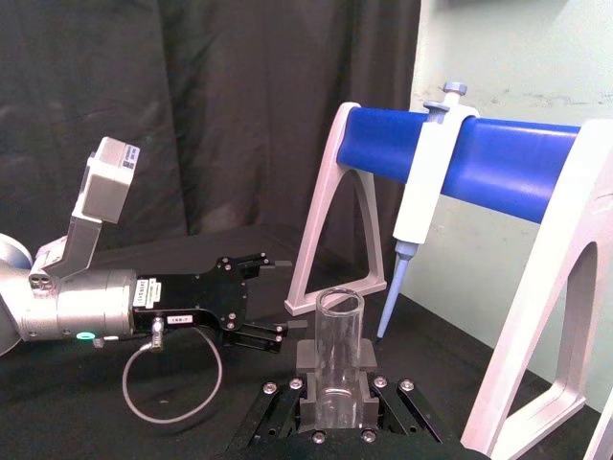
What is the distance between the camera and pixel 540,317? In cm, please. 25.4
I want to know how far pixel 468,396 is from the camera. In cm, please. 39.6
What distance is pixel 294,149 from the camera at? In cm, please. 81.1
